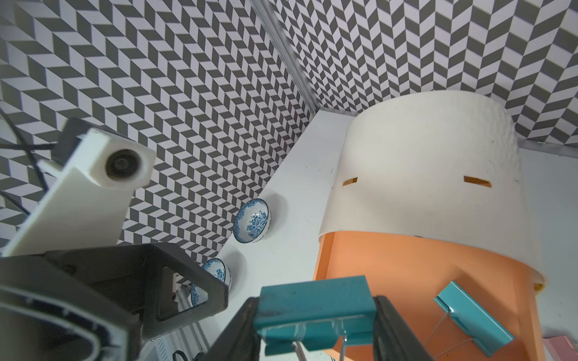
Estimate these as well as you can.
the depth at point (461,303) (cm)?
17.2cm
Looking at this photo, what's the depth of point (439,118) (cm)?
20.6cm
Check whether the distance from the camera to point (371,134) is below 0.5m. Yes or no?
Yes
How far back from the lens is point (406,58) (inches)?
15.6in
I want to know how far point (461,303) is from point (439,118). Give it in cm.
16.2cm
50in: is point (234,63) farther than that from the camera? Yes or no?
No
